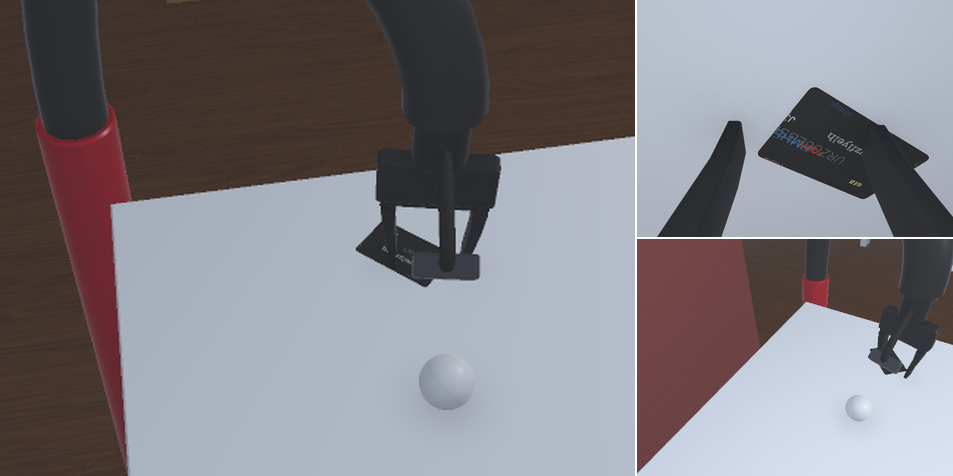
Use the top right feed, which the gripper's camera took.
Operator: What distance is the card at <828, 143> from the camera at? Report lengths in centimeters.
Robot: about 11.4 cm
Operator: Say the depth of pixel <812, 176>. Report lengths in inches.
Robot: about 5.2 in
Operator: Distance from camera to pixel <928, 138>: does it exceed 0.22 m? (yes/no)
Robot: no
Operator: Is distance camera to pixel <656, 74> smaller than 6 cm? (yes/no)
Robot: no
